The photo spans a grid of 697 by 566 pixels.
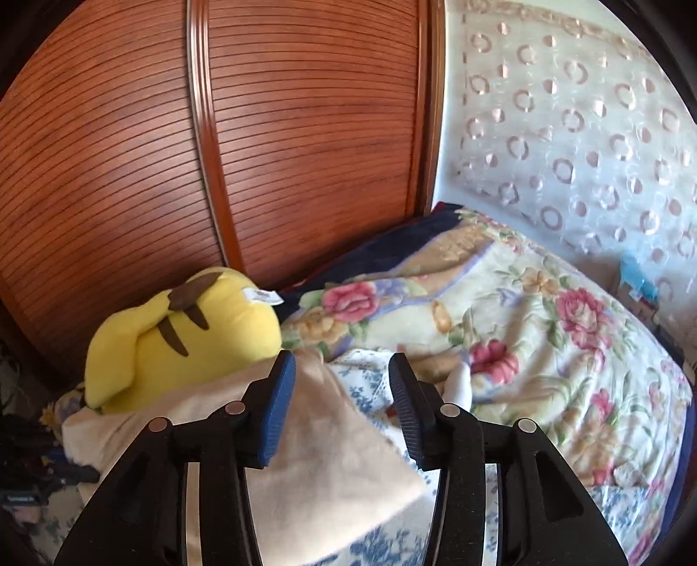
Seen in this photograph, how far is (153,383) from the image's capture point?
1.032ft

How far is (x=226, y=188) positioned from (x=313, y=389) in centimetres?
51.3

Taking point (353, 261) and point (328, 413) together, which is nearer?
point (328, 413)

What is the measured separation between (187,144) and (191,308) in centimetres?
35.1

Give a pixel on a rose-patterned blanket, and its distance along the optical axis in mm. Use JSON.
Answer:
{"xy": [544, 348], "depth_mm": 521}

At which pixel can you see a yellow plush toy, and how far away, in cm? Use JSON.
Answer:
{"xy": [183, 335], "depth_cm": 36.5}

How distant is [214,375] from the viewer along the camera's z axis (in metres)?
0.359

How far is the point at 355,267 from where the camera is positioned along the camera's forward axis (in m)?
0.656

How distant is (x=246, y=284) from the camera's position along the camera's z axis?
0.429 m

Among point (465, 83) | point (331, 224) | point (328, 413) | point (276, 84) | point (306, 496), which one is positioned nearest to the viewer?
point (306, 496)

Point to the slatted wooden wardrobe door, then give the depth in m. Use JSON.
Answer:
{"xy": [261, 130], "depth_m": 0.502}

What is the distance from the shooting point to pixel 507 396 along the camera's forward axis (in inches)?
17.41

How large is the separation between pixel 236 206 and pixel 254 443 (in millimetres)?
597

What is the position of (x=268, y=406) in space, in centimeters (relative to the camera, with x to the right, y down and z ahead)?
(-2.4, 3.9, 8.1)

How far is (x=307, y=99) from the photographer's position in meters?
0.519

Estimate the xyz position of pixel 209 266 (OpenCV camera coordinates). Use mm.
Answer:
(-337, -57, 630)

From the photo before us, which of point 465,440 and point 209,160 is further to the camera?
point 209,160

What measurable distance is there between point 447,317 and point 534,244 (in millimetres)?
636

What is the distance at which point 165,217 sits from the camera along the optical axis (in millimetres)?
492

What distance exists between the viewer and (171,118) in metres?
0.382
